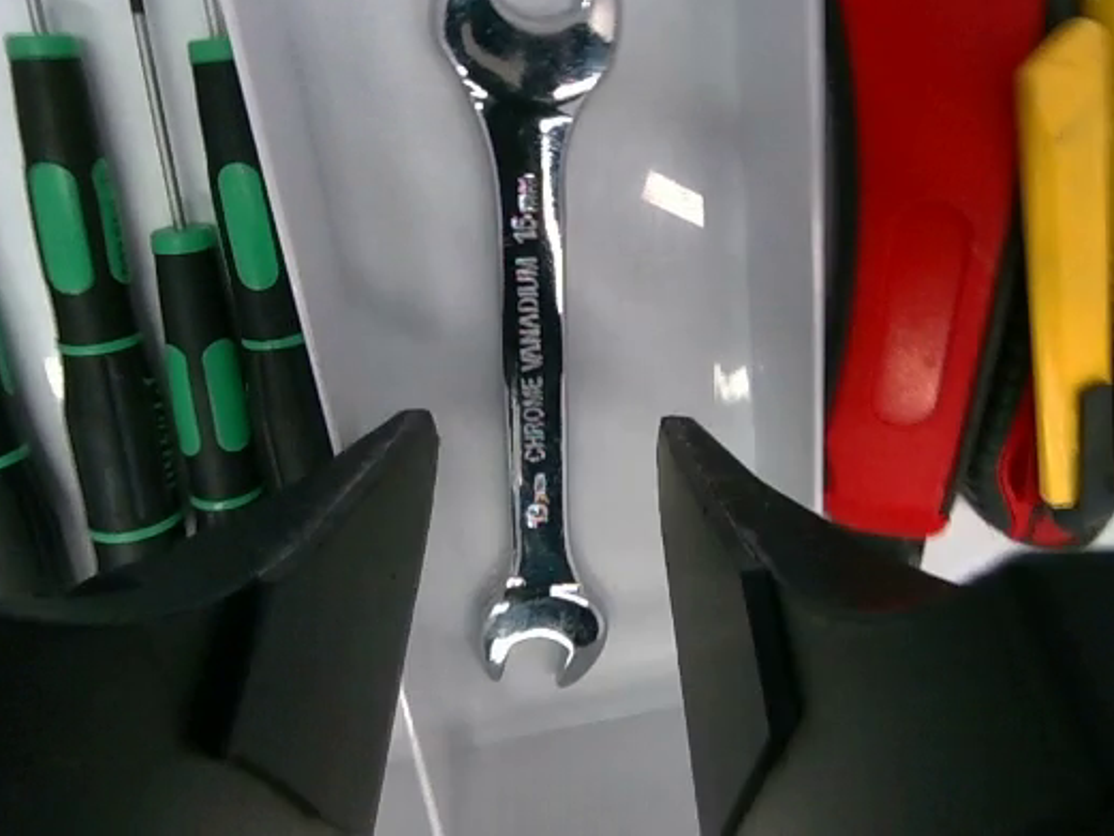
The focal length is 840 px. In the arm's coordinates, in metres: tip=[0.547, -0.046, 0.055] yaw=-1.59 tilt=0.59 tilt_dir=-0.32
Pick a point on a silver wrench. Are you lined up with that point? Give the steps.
Silver wrench: at (531, 302)
Going straight down, the gripper lands at: (533, 403)
Offset right in the image ~ 0.001 m
Offset up in the image ~ 0.021 m
Image right, in the arm's axes = (cos(yaw), sin(yaw)) = (cos(-1.59), sin(-1.59)) = (-0.019, -1.000)
Image up, in the arm's axes = (-sin(yaw), cos(yaw)) = (1.000, -0.019)
Move = offset right * image right + offset up * image up = 0.001 * (-0.019, -1.000) + 0.021 * (1.000, -0.019) = (0.021, -0.001) m
New position = tip + move = (0.547, -0.046) + (0.021, -0.001) = (0.568, -0.047) m
Length of the move = sqrt(0.021**2 + (-0.001)**2) = 0.021 m
Lined up (within 0.02 m)? 0.021 >= 0.02, so no
